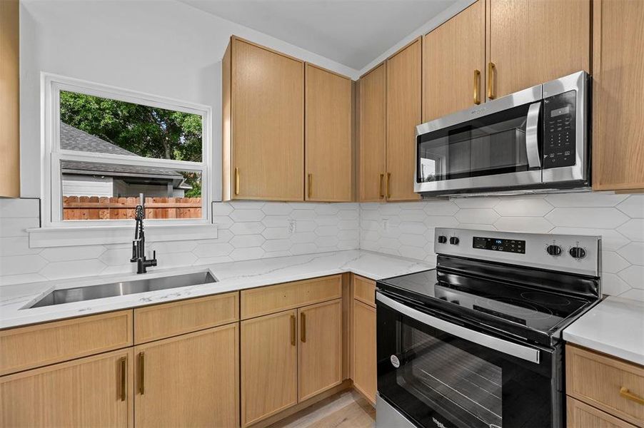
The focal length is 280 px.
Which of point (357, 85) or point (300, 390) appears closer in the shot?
point (300, 390)

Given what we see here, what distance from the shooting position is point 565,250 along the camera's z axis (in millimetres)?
1253

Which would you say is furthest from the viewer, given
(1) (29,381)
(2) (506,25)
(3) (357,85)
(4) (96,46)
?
(3) (357,85)

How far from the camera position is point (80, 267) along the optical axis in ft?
5.24

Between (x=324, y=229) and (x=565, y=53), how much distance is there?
1.86 m

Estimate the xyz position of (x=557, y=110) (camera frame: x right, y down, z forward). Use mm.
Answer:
(923, -406, 1082)

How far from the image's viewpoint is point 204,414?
1.42 meters

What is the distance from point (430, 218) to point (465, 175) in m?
0.68

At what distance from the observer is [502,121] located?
4.10 ft

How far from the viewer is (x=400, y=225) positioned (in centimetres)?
227

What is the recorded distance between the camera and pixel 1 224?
55.9 inches

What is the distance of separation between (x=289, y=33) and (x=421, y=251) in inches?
77.8

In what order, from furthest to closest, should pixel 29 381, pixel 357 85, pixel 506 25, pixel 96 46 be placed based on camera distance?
pixel 357 85
pixel 96 46
pixel 506 25
pixel 29 381

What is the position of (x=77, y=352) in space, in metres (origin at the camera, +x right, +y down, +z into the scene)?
(-1.01, 0.57, 1.14)

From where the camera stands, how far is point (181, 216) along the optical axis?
196 cm

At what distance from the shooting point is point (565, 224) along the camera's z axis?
1.37 m

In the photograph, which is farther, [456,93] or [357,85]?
[357,85]

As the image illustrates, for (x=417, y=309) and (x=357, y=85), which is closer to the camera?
(x=417, y=309)

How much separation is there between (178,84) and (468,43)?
1.82m

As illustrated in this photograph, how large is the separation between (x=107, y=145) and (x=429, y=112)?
79.2 inches

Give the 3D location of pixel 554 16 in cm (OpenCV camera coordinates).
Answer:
(97, -83, 115)

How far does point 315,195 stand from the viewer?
2.08 metres

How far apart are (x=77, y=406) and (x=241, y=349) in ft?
2.25
